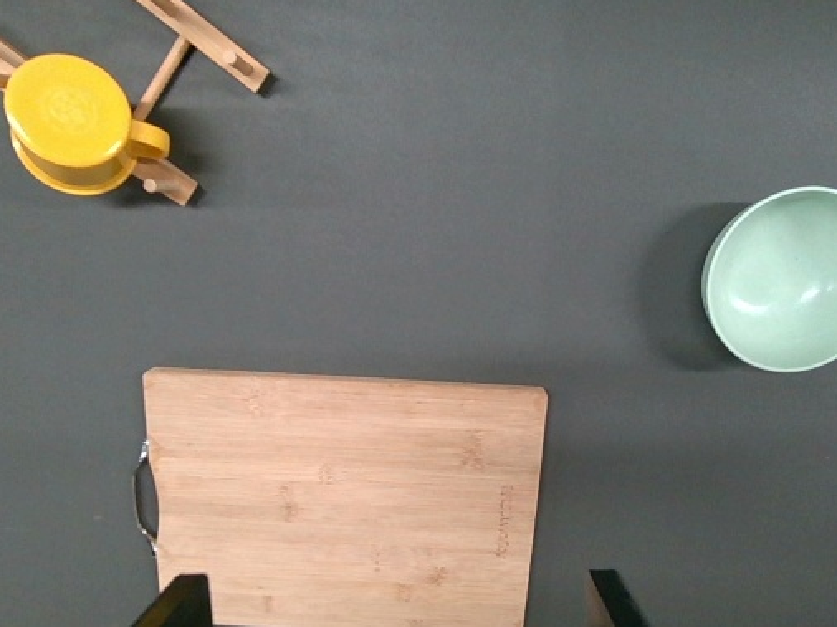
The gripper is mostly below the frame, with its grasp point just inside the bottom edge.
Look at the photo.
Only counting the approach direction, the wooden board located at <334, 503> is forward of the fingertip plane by 14.9 inches.
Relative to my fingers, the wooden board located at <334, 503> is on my left.
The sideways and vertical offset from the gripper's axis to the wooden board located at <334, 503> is 3.2 inches left and 3.3 inches down.
